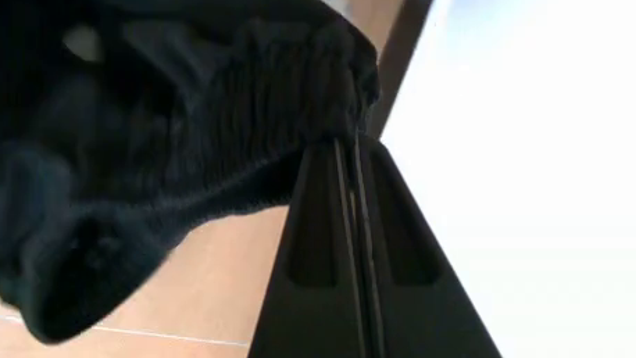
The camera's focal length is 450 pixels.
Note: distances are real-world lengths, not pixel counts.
Question: how far between the spot at (229, 232) and the spot at (574, 318)
Answer: Looks like 0.511 m.

Question: If I'm looking through this camera, how far away is the spot at (628, 10)?
Answer: 0.506 m.

Question: distance camera the spot at (529, 212)
Answer: Estimated at 0.542 m.

Question: Guess how far the spot at (229, 232) is from the lens.
Answer: 0.768 m, roughly.

Question: Which is closer to where the photo was taken from, the spot at (550, 56) or the spot at (574, 318)?
Answer: The spot at (574, 318) is closest.

Question: Estimate depth: the spot at (263, 237).
Answer: Its depth is about 0.801 m.

Question: What distance is the spot at (597, 161) from the camera at?
Answer: I'd estimate 0.495 m.

Question: Roughly how far is the spot at (628, 10) from the spot at (550, 56) in the actual scene?
Answer: Around 0.091 m, point to point.

